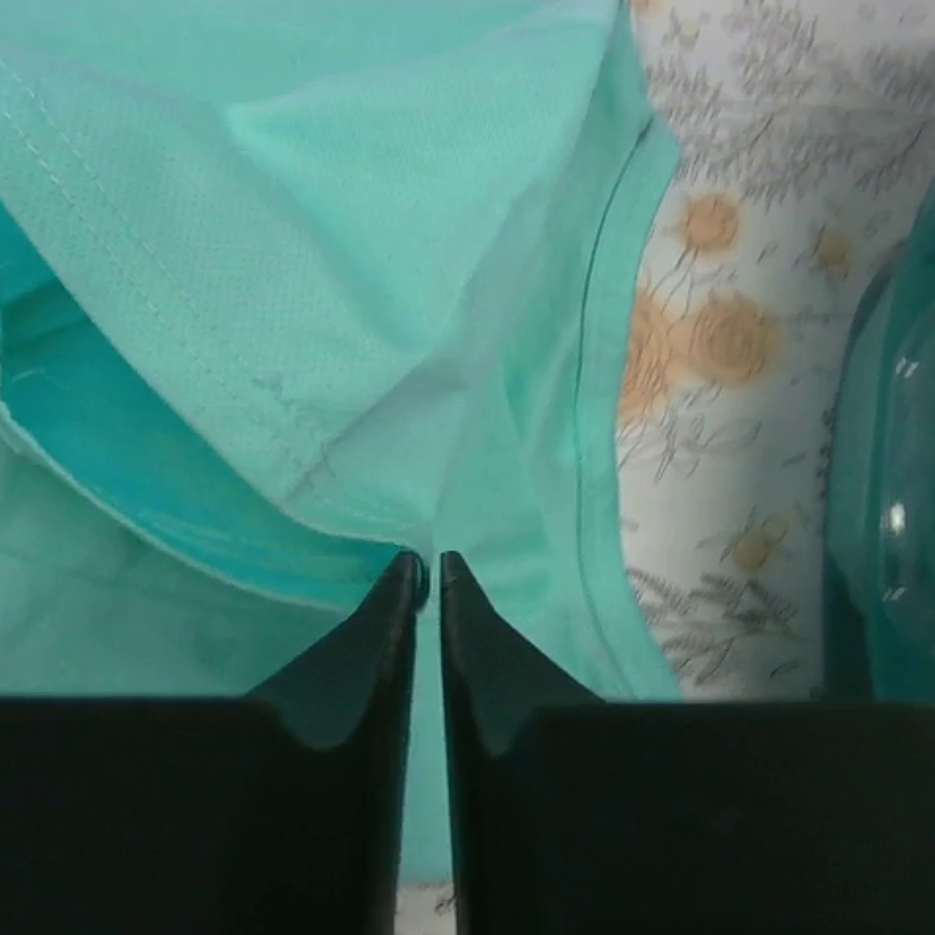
> How big is the sideways gap from the hand to the teal cloth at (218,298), and which way, in m?
0.042 metres to the left
> What lateral offset separates the floral-printed table cover at (814,106) from the gripper's fingertips, in m?
0.130 metres to the right
> What depth does the camera see the teal cloth at, in m?
0.156 metres
